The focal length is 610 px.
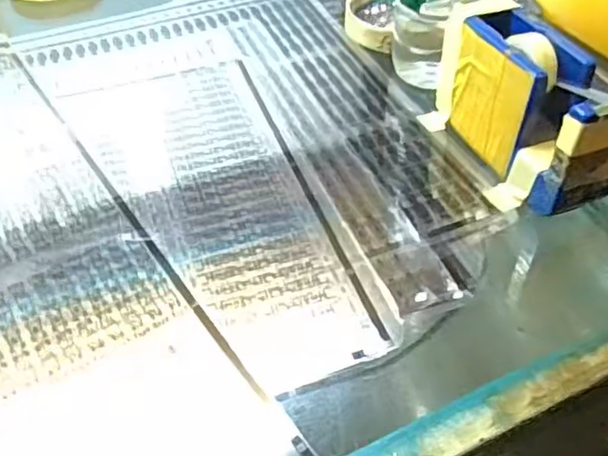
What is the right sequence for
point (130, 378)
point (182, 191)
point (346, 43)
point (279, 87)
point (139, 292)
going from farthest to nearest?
point (346, 43) > point (279, 87) > point (182, 191) > point (139, 292) > point (130, 378)

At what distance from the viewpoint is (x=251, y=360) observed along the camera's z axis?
0.30 m

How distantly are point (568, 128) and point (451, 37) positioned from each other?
0.394 ft

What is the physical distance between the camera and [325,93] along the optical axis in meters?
0.47

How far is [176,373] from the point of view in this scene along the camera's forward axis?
0.983 feet

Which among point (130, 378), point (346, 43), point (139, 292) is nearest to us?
point (130, 378)

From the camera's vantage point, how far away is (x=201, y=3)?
0.58 meters

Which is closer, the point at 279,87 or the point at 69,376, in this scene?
the point at 69,376

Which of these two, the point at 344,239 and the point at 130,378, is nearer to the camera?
the point at 130,378

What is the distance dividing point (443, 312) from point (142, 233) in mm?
180

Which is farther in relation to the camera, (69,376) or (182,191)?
(182,191)

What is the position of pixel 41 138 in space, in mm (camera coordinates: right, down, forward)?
(-187, -64, 432)

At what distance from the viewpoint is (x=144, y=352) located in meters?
0.31

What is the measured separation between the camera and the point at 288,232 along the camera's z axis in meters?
0.37

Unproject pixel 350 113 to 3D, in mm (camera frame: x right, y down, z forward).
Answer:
(34, -86, 449)

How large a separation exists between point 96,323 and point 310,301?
0.370ft

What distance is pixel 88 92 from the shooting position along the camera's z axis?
0.47m

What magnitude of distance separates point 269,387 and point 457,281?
0.12m

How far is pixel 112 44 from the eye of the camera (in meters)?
0.53

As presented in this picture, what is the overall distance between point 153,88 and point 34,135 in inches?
3.82

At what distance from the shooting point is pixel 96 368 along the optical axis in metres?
0.30

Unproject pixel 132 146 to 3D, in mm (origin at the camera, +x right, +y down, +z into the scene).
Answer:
(-120, -57, 424)

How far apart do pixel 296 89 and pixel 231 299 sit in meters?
0.20
